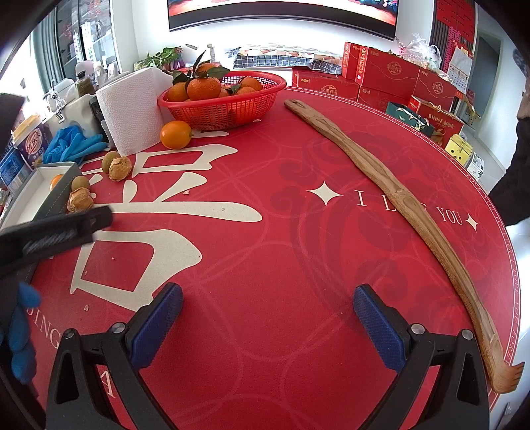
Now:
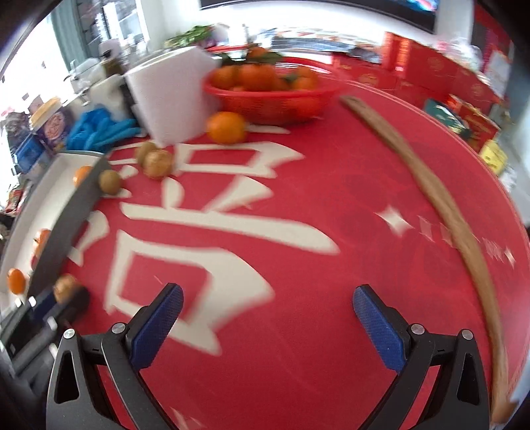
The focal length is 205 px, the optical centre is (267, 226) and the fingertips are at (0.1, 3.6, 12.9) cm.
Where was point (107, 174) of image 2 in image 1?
[78, 180]
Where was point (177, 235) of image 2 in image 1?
[130, 222]
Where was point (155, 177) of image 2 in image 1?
[116, 179]
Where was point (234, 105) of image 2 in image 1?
[183, 115]
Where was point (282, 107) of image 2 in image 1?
[222, 113]
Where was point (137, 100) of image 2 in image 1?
[104, 115]
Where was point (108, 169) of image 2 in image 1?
[79, 175]
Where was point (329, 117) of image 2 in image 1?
[270, 119]
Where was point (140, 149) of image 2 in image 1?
[105, 157]
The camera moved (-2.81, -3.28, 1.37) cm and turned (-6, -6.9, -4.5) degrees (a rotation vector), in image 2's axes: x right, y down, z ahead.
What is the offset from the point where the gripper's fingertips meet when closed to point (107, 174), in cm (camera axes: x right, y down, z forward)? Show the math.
Same point in image 1: (78, 180)
Lens distortion: too large to triangulate
Estimated depth ≈ 15.1 cm
Right of the camera ≈ -15.7 cm
Down from the camera ≈ -5.1 cm
From the fingertips = (right, down, depth) - fingertips = (-15.7, -5.1, 15.1) - (0.1, 3.6, 12.9) = (-15.8, -8.7, 2.2) cm
Would the fingertips close on that exact spot? no
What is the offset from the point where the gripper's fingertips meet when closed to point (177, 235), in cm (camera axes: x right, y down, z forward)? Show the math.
Same point in image 1: (130, 222)
Lens distortion: significant, but it mostly cancels in the depth
With the camera's turn undone = (130, 222) rotated by (6, 6.9, 4.5) degrees = (164, 192)
Parallax in y = 192 - 235 = -43 px
Pixels from centre = 192 - 226 = -34 px
Depth = (focal length × move down - pixels from centre × move ahead) / parallax = (205 × (-3.28) - (-34) × 1.37) / (-43) = (-672.4 - (-46.58)) / (-43) = -625.82 / (-43) = 14.6 cm
Right of the camera ≈ -6.9 cm
Down from the camera ≈ 0.7 cm
From the fingertips = (right, down, depth) - fingertips = (-6.9, 0.7, 14.6) - (0.1, 3.6, 12.9) = (-7.0, -2.9, 1.7) cm
Would the fingertips close on that exact spot? no
